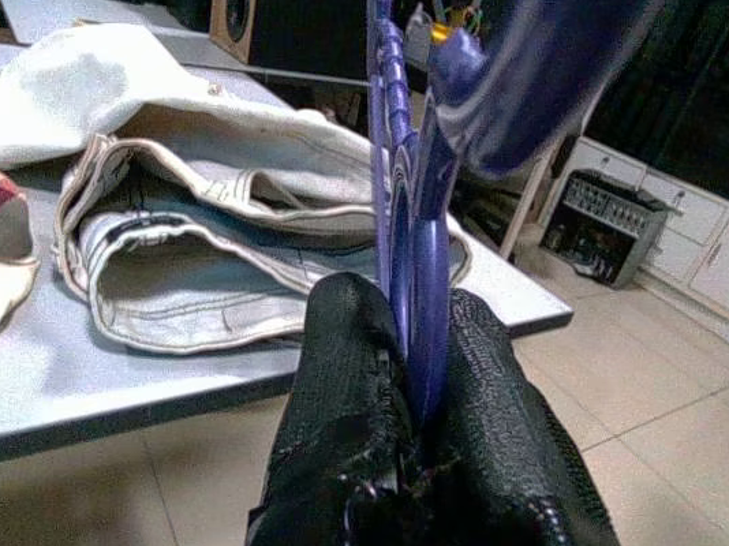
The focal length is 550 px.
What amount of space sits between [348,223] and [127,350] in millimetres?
139

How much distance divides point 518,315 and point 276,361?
20.3cm

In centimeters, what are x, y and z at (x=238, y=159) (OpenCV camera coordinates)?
(-9.1, -8.1, 39.3)

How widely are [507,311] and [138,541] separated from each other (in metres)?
0.788

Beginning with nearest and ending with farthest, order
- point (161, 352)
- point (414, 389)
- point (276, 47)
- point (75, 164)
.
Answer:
point (414, 389) → point (161, 352) → point (75, 164) → point (276, 47)

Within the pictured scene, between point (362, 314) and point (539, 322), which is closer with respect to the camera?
point (362, 314)

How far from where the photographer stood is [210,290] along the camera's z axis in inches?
12.48

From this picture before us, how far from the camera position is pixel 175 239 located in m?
0.276

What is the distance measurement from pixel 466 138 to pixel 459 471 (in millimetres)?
35

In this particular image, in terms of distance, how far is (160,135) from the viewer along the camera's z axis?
371mm

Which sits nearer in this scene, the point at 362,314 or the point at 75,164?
the point at 362,314

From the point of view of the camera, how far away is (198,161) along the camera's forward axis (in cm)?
38.5

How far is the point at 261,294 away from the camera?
0.317m

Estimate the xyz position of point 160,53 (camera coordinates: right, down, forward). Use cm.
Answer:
(-16.8, -18.0, 44.8)

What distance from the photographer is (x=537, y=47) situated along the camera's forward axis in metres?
0.045

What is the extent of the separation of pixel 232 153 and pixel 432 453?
35.5 centimetres

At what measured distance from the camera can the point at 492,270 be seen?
0.478 meters

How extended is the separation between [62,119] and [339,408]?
1.377ft

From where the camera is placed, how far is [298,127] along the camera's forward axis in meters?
0.372

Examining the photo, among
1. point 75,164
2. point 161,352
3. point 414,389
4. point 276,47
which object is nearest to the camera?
point 414,389

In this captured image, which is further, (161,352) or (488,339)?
(161,352)

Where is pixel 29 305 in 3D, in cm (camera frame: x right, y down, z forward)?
(-18.0, 1.7, 29.5)

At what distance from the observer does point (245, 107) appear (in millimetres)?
358
